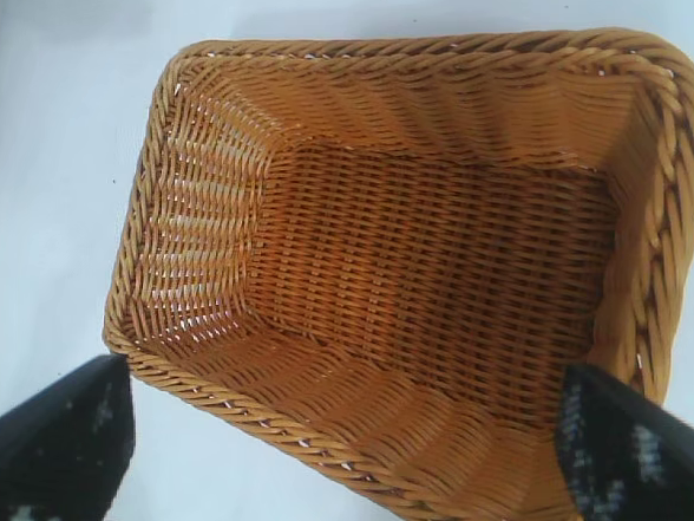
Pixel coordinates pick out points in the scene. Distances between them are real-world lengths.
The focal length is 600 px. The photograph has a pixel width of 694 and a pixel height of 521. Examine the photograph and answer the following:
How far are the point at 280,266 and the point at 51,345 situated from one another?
0.253 metres

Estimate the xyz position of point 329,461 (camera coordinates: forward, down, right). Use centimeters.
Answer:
(25.1, 8.0, -0.7)

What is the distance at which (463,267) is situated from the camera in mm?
331

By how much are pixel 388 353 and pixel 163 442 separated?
0.204 metres

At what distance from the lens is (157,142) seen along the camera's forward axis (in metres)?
0.351

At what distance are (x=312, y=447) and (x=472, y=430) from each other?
0.083 meters

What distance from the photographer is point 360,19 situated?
386 mm

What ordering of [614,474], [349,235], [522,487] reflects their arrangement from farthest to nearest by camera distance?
[349,235], [522,487], [614,474]

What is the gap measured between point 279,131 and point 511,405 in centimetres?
21.5

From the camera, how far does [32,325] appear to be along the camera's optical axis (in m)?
0.543

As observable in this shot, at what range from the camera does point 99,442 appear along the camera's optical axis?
0.356 ft

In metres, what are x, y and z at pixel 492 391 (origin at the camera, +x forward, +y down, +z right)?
(0.314, 0.066, 0.073)

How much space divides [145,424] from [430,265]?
0.260 metres

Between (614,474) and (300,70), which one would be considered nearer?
(614,474)

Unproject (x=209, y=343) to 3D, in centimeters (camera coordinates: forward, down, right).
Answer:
(37.0, 4.9, -8.2)

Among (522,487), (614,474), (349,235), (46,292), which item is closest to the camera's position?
(614,474)

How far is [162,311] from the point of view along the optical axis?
0.368 metres

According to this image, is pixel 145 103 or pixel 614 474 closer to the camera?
pixel 614 474

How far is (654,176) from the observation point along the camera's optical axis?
0.673 ft

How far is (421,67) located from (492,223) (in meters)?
0.100

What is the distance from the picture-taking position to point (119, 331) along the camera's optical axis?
0.347 m

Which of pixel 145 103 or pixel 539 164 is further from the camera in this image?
pixel 145 103

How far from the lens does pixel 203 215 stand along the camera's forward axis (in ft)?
1.249
